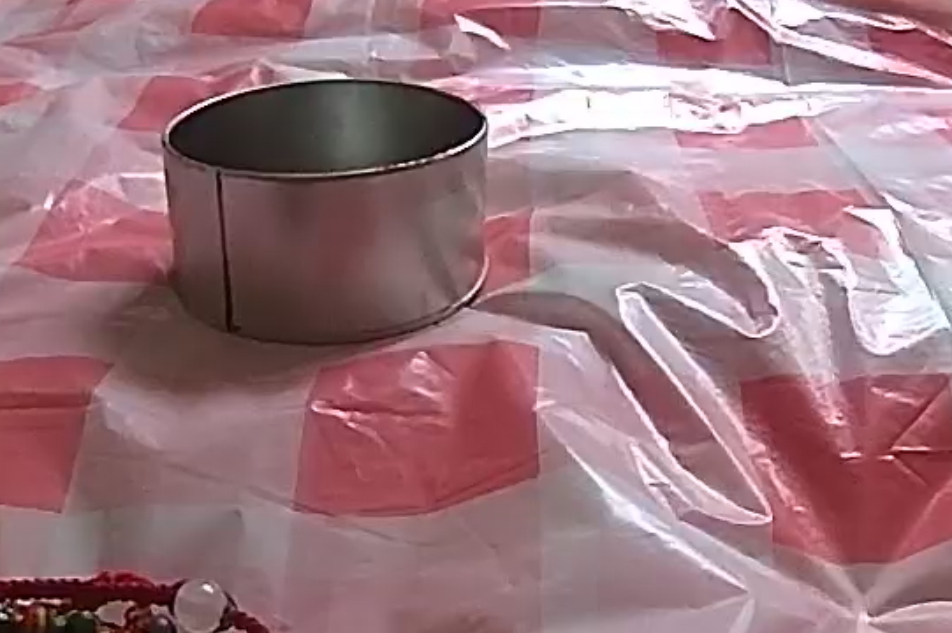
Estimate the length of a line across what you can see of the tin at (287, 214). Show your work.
Physical span ≈ 9.1 cm
Edges: (168, 221), (482, 204)
Span in the image = √((482 − 168)² + (221 − 204)²) = 314 px
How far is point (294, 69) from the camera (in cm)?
45.7
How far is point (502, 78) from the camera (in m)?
0.460
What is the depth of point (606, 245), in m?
0.332
